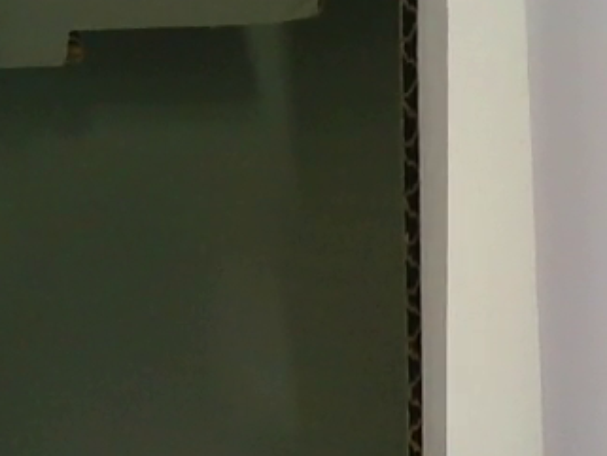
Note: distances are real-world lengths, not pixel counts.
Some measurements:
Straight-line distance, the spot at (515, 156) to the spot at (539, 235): 6 cm.
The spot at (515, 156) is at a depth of 40 cm.
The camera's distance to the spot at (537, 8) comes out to 41 cm.
